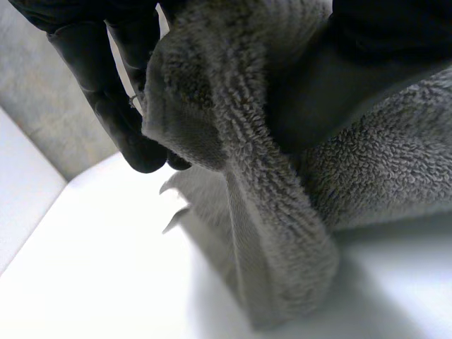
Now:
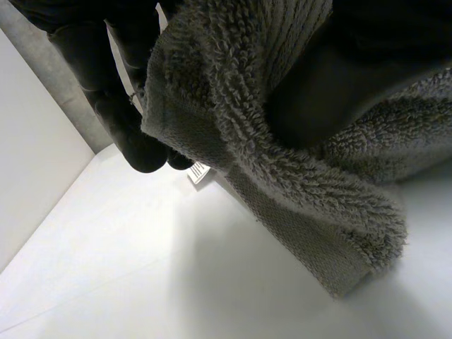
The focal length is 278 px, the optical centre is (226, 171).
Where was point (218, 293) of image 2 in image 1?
out of view
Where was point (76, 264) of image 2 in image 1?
[43, 315]
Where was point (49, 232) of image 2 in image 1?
[17, 276]
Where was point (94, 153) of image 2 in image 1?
[67, 181]
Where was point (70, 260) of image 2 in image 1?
[38, 310]
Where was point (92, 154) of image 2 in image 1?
[65, 182]
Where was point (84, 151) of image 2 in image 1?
[55, 180]
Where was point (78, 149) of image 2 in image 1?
[49, 179]
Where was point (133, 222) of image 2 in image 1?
[101, 267]
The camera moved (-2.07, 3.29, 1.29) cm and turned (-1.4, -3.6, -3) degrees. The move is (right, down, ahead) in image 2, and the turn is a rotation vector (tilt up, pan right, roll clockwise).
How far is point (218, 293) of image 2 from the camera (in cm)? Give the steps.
In image 1: out of view, so can't triangulate
Depth ≈ 15.3 cm
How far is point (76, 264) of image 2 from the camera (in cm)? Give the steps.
In image 1: (43, 315)
Lens distortion: small
With the camera's turn undone = (43, 315) rotated by (1.4, 3.6, 3) degrees = (62, 292)
Disparity in y = 292 - 264 = 28 px
Pixels from centre = 292 - 171 = 121 px
Depth = (focal length * move down - pixels from centre * move ahead) / disparity = (278 * 3.29 - 121 * 1.29) / 28 = (914.62 - 156.09) / 28 = 758.53 / 28 = 27.1 cm
